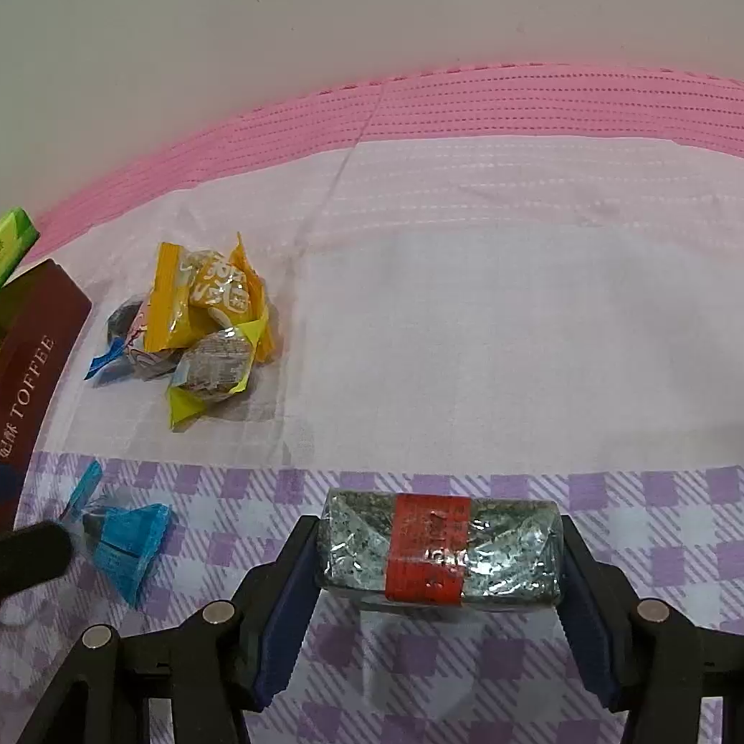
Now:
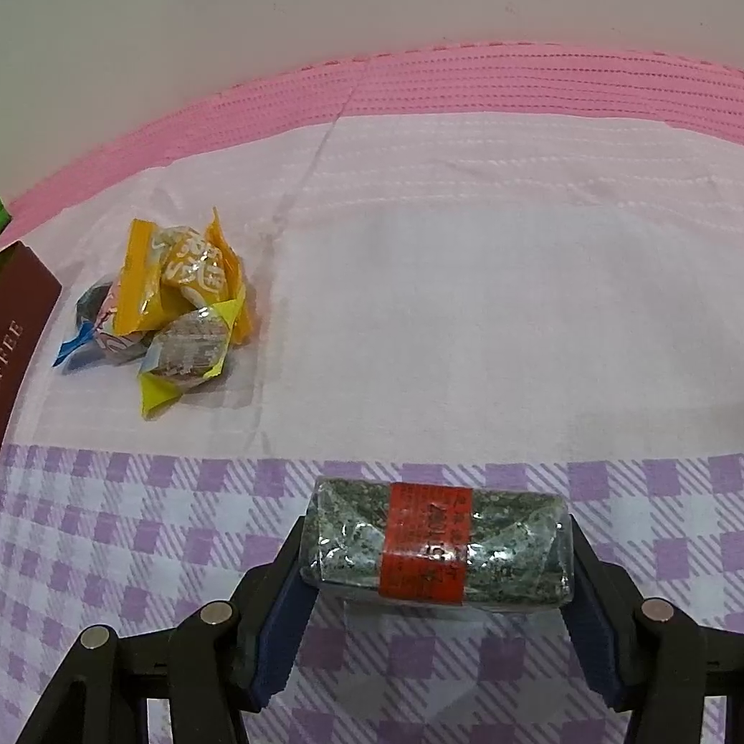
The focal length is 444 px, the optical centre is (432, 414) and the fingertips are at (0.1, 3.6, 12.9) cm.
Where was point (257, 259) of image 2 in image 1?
[279, 281]
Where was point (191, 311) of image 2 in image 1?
[218, 330]
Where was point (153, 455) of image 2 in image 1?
[180, 464]
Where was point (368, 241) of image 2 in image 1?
[384, 264]
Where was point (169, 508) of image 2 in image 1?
[194, 514]
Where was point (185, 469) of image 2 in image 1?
[210, 478]
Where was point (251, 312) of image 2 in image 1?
[274, 332]
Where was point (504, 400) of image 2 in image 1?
[509, 415]
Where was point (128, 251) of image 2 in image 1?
[157, 272]
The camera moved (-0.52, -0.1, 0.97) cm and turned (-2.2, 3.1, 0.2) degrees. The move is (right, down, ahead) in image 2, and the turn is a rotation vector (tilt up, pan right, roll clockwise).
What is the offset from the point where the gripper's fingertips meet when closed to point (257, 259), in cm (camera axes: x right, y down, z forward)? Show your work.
Match in image 1: (279, 281)
Lens distortion: too large to triangulate
Depth by eye ≈ 18.8 cm
Right of the camera ≈ -8.2 cm
Down from the camera ≈ -7.2 cm
Offset = (right, down, depth) - fingertips = (-8.2, -7.2, 18.8) - (0.1, 3.6, 12.9) = (-8.3, -10.8, 5.9) cm
Between the fingers? no
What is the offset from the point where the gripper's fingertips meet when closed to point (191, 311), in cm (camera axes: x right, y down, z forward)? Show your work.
Match in image 1: (218, 330)
Lens distortion: too large to triangulate
Depth by eye ≈ 15.7 cm
Right of the camera ≈ -9.7 cm
Down from the camera ≈ -4.2 cm
Offset = (right, down, depth) - fingertips = (-9.7, -4.2, 15.7) - (0.1, 3.6, 12.9) = (-9.8, -7.8, 2.8) cm
Between the fingers? no
